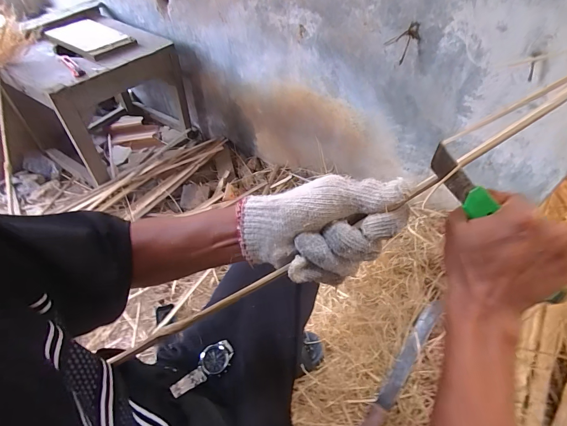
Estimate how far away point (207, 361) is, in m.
0.41
